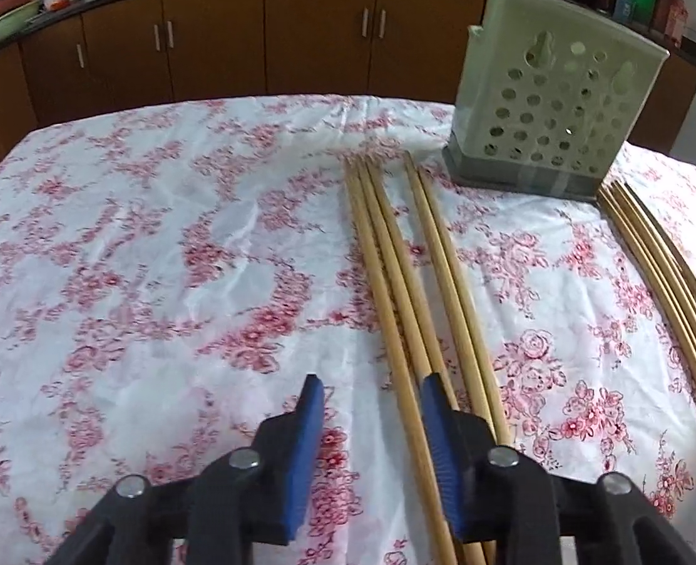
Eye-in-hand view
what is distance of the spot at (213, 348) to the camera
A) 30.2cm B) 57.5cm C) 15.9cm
C)
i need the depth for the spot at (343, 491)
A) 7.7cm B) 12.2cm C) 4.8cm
B)
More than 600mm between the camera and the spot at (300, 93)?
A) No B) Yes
B)
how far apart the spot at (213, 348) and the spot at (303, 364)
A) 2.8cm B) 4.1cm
B)
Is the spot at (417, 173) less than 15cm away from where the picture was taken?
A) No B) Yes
A)
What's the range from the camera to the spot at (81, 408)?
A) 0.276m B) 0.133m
B)
